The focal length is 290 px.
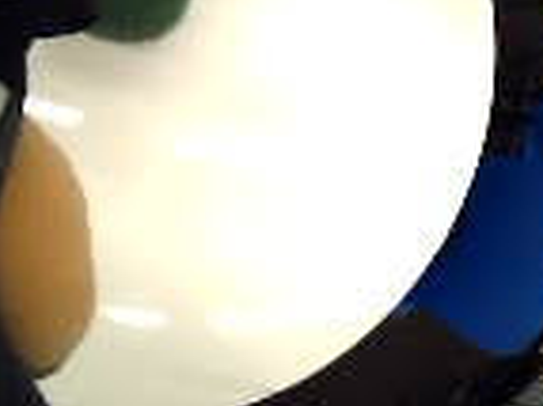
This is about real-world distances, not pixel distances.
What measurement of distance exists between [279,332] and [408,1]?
40.5 centimetres

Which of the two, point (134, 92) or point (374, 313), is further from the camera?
point (374, 313)

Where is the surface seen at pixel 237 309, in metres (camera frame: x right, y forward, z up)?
(-0.033, 0.275, -0.102)

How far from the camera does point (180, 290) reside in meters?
0.25

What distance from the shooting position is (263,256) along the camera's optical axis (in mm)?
273

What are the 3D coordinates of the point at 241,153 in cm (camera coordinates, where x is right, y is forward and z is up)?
(-2.7, 24.6, 4.2)

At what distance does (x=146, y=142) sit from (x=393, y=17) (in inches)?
11.54

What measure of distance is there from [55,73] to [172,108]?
0.10m

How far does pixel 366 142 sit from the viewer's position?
286 millimetres

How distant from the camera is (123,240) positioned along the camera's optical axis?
22.8cm

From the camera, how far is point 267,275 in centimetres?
27.8

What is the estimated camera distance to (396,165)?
0.31 meters

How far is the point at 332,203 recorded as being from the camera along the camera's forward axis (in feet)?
0.94

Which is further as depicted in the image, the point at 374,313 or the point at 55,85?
the point at 374,313

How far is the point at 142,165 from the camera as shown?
22.1 centimetres

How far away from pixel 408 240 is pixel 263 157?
213 mm

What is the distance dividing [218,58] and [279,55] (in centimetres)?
5.6

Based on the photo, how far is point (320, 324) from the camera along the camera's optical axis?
0.31 metres

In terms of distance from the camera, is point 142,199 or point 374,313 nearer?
point 142,199

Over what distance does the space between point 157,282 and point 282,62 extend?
0.22m

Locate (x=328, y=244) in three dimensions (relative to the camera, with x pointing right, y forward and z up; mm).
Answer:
(57, 294, -44)
